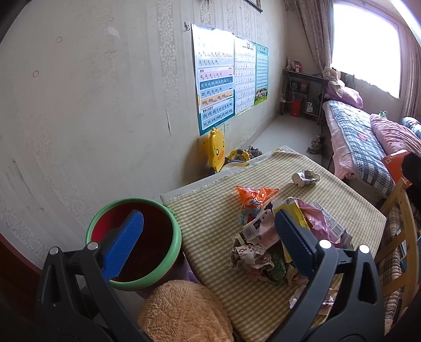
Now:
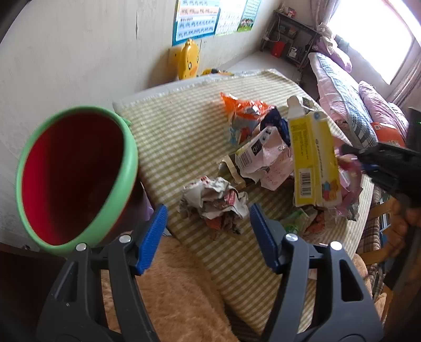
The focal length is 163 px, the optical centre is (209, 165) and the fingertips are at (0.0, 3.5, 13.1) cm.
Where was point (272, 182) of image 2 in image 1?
[265, 245]
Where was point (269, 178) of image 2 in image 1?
[263, 243]
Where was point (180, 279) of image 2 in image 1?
[201, 304]
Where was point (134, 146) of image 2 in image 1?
[179, 230]
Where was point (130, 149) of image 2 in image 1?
[177, 231]
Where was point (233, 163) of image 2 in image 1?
[241, 237]
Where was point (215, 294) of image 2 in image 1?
[225, 318]
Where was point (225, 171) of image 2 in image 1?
[237, 243]
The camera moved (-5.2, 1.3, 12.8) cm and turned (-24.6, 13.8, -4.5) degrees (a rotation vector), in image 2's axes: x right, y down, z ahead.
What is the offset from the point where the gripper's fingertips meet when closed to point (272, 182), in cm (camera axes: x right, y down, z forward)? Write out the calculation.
Match in image 1: (265, 245)
Lens distortion: too large to triangulate
Depth by eye ≈ 19.0 cm
Right of the camera ≈ 7.8 cm
Down from the camera ≈ 2.1 cm
From the fingertips = (right, down, depth) − fingertips = (7.8, 2.1, 19.0) − (0.0, 3.5, 13.1) = (7.8, -1.4, 5.9) cm
Is that point where the fingertips would close? no
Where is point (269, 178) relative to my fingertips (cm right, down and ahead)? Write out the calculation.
Match in image 1: (263, 243)
Lens distortion: too large to triangulate
Depth by eye ≈ 19.0 cm
Right of the camera ≈ 7.3 cm
Down from the camera ≈ 1.6 cm
From the fingertips = (right, down, depth) − fingertips = (7.3, 1.6, 19.0) − (0.0, 3.5, 13.1) = (7.3, -1.9, 5.9) cm
Is that point where the fingertips would close? no
